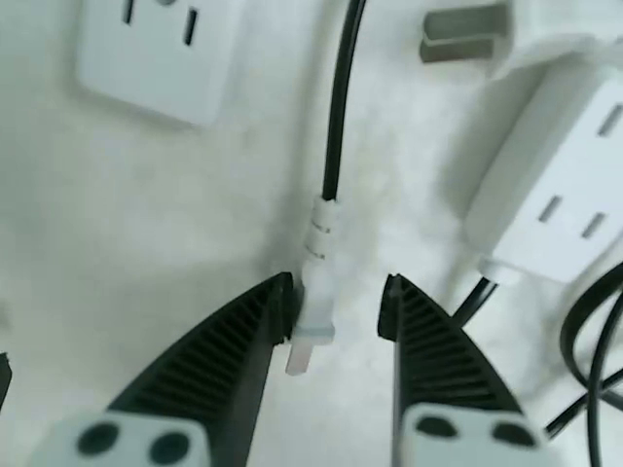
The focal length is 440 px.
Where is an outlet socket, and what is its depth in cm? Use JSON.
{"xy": [161, 53], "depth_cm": 9.6}
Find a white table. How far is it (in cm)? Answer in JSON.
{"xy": [146, 242], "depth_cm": 13.0}
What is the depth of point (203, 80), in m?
0.10
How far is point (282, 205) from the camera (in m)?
0.12
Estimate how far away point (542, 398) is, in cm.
15.6
